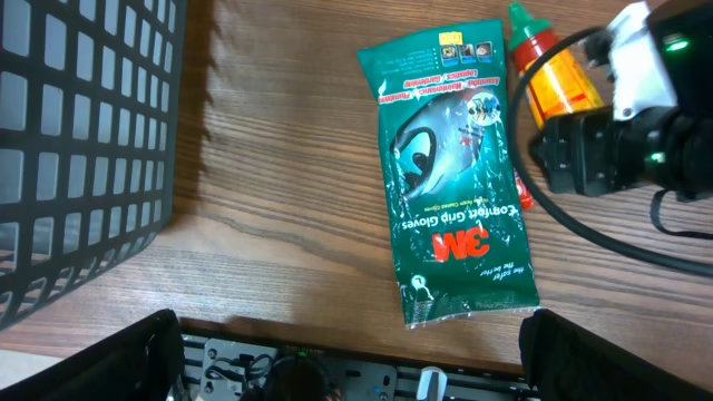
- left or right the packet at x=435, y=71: right
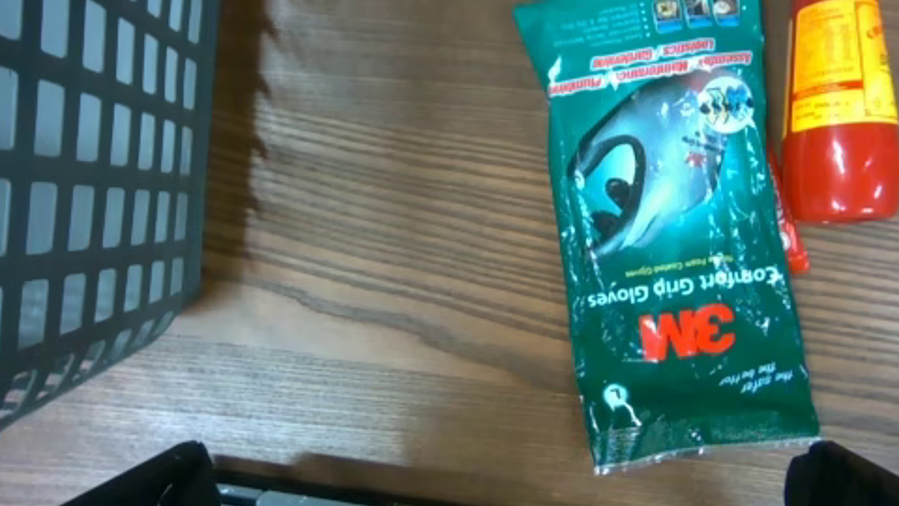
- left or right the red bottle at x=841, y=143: right
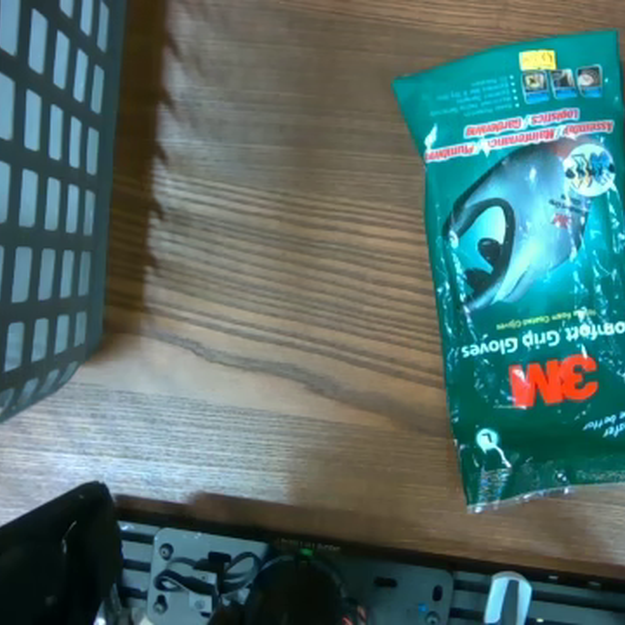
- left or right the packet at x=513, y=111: right
